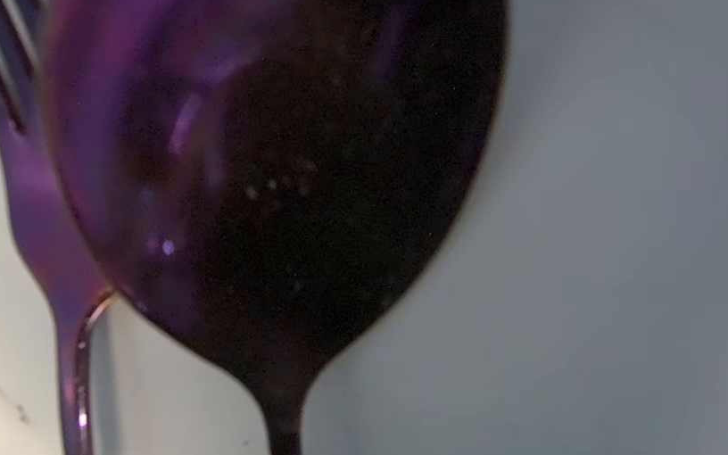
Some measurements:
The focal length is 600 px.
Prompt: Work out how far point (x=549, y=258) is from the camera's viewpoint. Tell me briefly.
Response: About 68 millimeters.

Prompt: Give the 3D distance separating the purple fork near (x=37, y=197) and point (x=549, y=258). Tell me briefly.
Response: The distance is about 64 millimeters.

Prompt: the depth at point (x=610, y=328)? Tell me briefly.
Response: I'd estimate 68 millimeters.

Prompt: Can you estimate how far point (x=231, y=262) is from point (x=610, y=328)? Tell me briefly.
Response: Around 42 millimeters, point to point.

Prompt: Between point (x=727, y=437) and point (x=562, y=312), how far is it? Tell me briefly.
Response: Close to 21 millimeters.

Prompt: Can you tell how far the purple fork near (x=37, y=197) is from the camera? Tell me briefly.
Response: Close to 75 millimeters.

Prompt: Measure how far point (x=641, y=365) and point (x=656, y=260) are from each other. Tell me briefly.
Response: They're about 11 millimeters apart.

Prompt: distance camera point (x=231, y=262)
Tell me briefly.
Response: That's 71 millimeters.

